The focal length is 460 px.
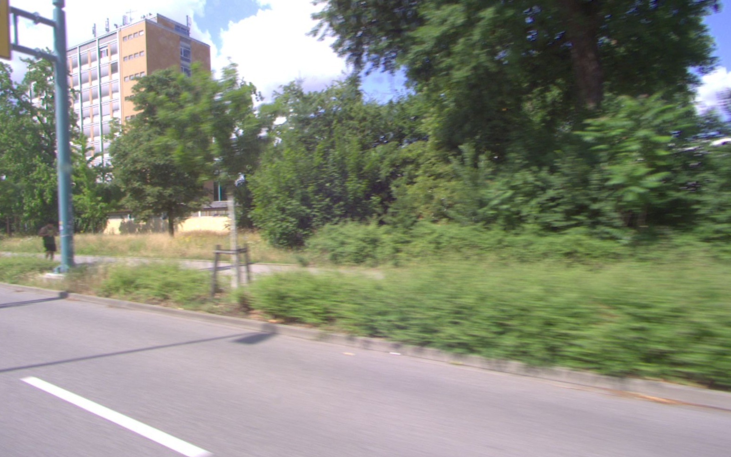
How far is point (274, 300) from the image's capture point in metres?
7.17

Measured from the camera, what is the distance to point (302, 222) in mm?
19482

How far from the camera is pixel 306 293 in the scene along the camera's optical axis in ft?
22.6

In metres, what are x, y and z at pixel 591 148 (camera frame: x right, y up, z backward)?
(6.05, 2.06, -12.55)

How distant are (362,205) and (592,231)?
11.4 m

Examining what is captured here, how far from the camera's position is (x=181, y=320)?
25.4 feet

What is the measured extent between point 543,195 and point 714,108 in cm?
418

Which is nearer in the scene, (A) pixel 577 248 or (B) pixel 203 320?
(B) pixel 203 320

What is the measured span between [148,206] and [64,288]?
19.7 m

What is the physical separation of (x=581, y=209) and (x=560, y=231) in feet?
2.32

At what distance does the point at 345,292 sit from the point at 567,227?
765 cm

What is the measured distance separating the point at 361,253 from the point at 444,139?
34.6 feet

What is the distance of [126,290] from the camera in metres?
10.2

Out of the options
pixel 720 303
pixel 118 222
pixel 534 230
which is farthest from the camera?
pixel 118 222

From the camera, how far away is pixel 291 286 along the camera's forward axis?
7071 millimetres

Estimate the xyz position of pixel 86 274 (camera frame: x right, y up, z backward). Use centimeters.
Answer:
(-698, -112, -1115)

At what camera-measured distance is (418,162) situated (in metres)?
24.4

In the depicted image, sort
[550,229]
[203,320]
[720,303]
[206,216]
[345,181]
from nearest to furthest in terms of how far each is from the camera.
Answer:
[720,303]
[203,320]
[550,229]
[345,181]
[206,216]

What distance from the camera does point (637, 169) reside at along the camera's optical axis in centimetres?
991

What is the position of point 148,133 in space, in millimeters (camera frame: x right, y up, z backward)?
(-13568, 5704, -28150)

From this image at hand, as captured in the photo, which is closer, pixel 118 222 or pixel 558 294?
pixel 558 294

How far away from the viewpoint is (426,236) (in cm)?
1306

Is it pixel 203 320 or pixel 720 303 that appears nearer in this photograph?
pixel 720 303
